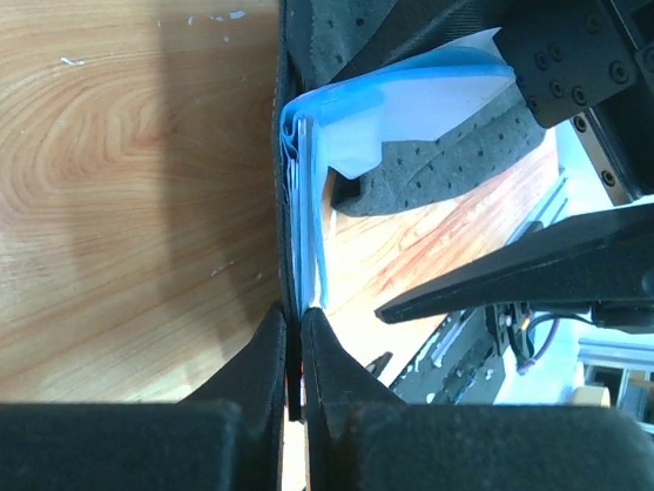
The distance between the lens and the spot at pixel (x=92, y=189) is 6.0 inches.
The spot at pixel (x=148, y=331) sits 6.6 inches from the camera.
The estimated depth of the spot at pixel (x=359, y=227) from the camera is 11.1 inches.
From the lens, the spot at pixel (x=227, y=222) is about 7.8 inches away.
